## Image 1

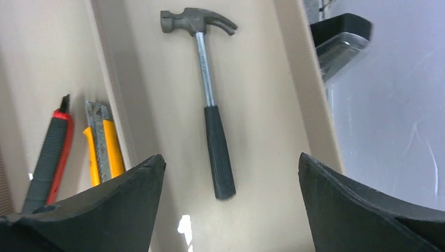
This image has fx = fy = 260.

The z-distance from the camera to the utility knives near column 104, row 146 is 0.263 metres.
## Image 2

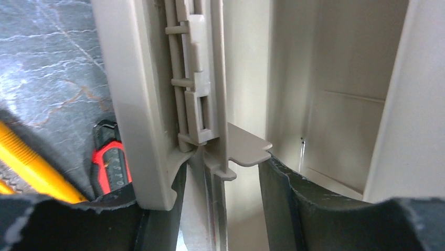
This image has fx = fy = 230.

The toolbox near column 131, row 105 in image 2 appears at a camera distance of 0.056 metres.
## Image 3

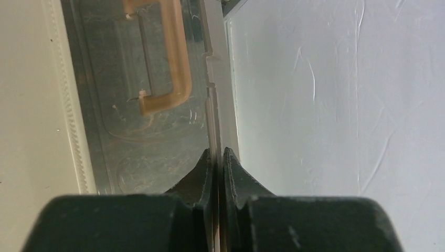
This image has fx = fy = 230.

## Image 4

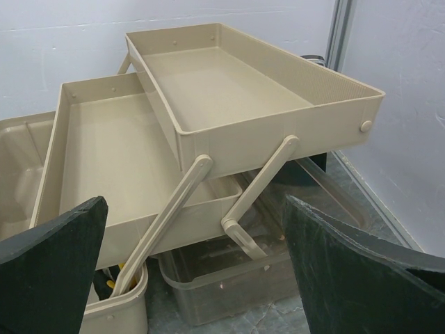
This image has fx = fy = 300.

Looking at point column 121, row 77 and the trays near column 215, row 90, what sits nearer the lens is the trays near column 215, row 90.
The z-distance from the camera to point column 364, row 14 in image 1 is 0.442 metres.
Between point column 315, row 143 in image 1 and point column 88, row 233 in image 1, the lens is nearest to point column 88, row 233 in image 1.
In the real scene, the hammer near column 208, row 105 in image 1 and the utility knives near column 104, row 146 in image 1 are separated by 0.115 metres, point to point.
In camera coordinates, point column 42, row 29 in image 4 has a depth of 0.567 metres.
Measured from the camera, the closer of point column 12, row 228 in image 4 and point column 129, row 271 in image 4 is point column 129, row 271 in image 4.
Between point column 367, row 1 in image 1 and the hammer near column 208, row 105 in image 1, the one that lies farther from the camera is point column 367, row 1 in image 1.
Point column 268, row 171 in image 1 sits 0.248 metres from the camera.
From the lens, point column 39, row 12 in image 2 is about 0.134 metres away.
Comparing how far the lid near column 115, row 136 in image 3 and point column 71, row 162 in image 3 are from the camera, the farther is the lid near column 115, row 136 in image 3.
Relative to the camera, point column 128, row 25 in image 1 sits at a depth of 0.231 metres.
